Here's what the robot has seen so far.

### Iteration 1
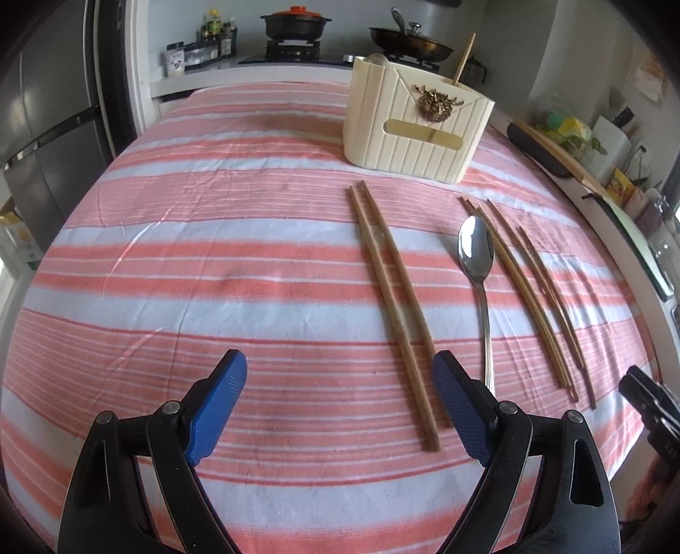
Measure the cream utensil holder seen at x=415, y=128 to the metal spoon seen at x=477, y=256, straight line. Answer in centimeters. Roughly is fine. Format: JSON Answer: {"estimate_cm": 15}

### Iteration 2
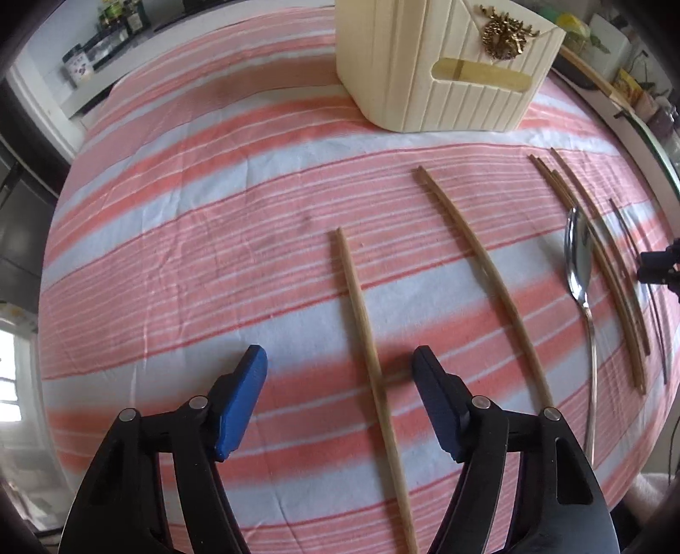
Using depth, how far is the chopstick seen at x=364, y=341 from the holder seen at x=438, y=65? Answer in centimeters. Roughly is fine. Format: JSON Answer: {"estimate_cm": 17}
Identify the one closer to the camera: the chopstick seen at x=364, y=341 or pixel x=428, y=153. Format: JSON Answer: {"estimate": "chopstick seen at x=364, y=341"}
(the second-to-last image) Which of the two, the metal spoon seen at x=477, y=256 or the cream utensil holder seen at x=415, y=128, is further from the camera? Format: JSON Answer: {"estimate": "cream utensil holder"}
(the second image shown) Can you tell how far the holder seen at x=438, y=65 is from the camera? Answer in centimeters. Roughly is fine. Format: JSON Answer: {"estimate_cm": 11}
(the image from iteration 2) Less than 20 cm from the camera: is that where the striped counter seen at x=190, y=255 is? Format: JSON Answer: {"estimate": true}
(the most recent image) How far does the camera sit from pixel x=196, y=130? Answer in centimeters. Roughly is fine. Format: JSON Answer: {"estimate_cm": 17}
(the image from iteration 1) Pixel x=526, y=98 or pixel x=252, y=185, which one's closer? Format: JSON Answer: {"estimate": "pixel x=252, y=185"}
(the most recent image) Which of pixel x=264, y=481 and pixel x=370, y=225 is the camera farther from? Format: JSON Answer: {"estimate": "pixel x=370, y=225"}
